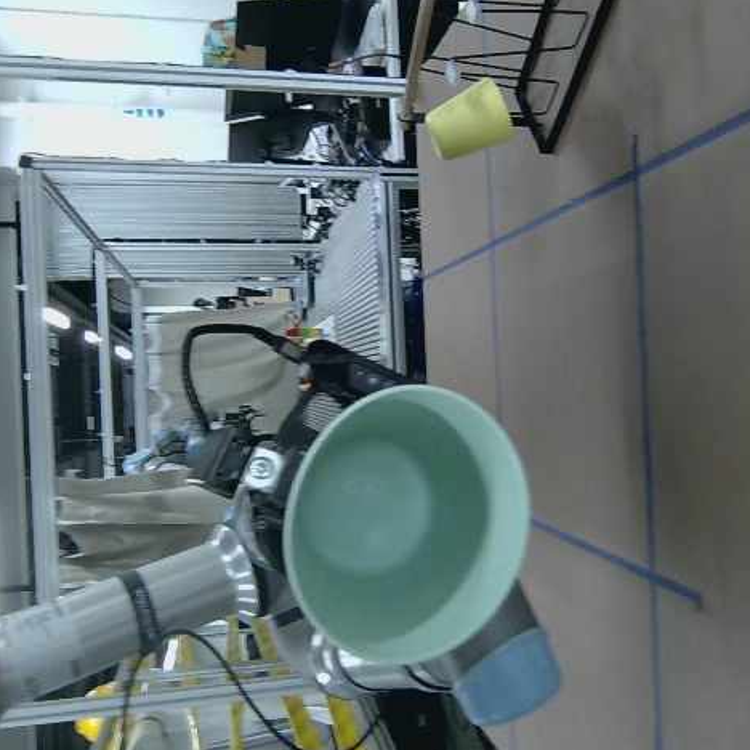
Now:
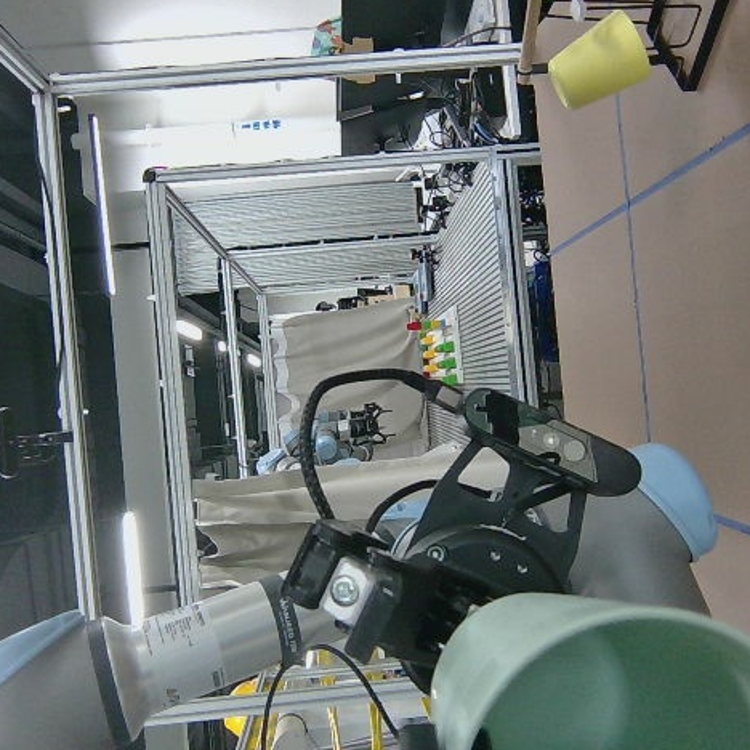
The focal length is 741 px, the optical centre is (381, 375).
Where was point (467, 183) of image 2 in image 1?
[350, 198]
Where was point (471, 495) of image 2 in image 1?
moved
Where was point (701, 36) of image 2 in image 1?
[557, 108]
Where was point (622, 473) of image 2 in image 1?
moved
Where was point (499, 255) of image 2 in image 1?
[377, 272]
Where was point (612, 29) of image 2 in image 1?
[482, 95]
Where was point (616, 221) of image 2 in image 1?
[481, 258]
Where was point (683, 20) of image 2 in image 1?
[544, 91]
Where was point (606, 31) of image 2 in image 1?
[477, 95]
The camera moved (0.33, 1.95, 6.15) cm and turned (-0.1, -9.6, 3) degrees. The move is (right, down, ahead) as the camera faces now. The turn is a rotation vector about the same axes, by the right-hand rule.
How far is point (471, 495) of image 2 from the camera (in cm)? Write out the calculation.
Same point in image 1: it moved, so can't triangulate
Depth by eye ~ 35.2 cm
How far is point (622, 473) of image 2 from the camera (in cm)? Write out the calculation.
Same point in image 1: it moved, so can't triangulate
Depth by eye ~ 34.1 cm
